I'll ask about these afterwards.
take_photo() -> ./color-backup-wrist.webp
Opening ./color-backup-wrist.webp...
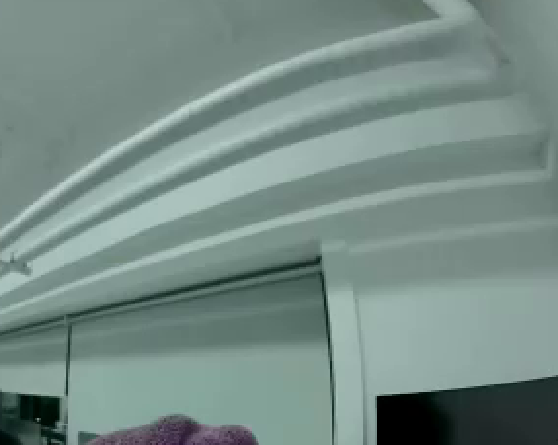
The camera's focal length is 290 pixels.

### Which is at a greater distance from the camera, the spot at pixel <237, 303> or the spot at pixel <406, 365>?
The spot at pixel <237, 303> is further.

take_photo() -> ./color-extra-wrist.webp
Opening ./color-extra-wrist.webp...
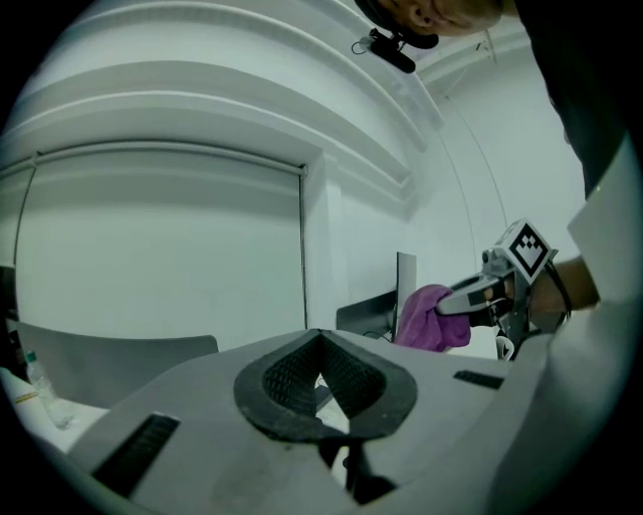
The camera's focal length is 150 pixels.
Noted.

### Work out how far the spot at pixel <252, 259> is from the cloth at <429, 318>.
Looks like 2 feet.

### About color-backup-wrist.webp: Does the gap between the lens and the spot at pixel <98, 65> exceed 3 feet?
yep

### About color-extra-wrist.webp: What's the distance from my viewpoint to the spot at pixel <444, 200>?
That's 4 feet.

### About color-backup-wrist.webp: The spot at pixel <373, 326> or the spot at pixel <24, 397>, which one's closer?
Looks like the spot at pixel <373, 326>.

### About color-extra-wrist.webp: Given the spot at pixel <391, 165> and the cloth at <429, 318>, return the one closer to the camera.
The cloth at <429, 318> is the nearer one.

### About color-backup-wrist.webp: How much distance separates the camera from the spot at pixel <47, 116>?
Looks like 6 feet.

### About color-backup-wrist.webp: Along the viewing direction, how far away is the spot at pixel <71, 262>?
It's roughly 5 feet from the lens.

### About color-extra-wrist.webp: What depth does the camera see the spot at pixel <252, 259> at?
Close to 2 feet.

